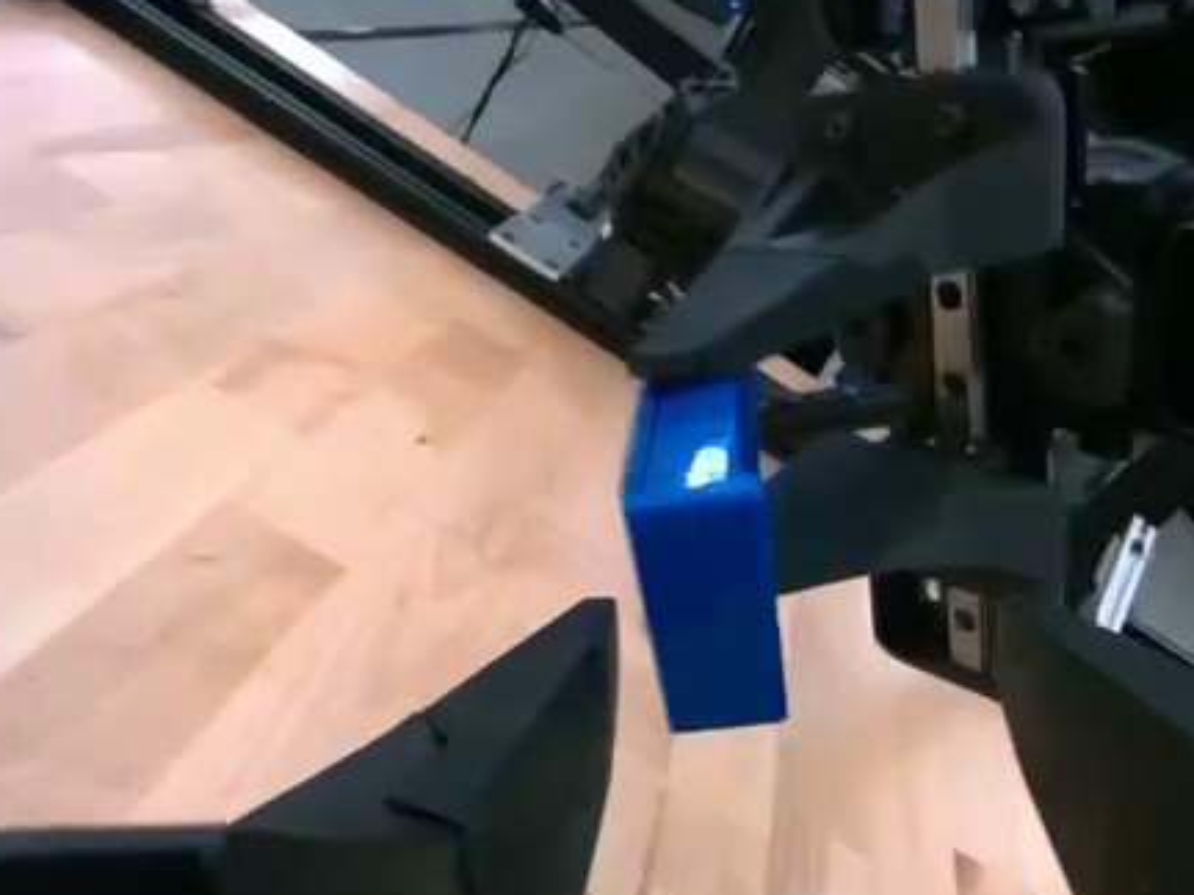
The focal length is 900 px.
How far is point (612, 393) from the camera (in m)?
0.527
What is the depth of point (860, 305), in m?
0.147
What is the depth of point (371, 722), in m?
0.280
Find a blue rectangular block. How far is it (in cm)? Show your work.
Position in the image: (692, 487)
Edge pixels: (634, 562), (769, 549)
Size in pixels = √((769 - 634)² + (562 - 549)²) = 136 px
Physical size ≈ 1.6 cm
Distance = focal length · physical size / size in pixels = 900 · 1.6 / 136 = 10.6 cm
